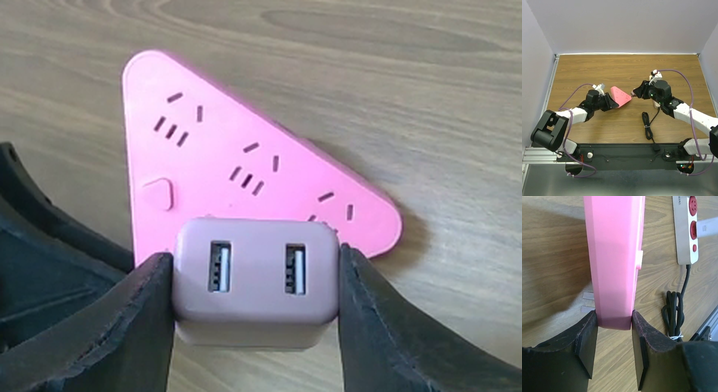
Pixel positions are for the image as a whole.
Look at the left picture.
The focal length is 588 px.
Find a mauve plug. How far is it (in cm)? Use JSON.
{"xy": [255, 293], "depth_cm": 13.4}
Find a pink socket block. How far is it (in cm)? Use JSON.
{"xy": [231, 164], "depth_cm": 26.0}
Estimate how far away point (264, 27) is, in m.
0.38
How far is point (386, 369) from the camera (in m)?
0.08
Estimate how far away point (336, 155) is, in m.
0.33
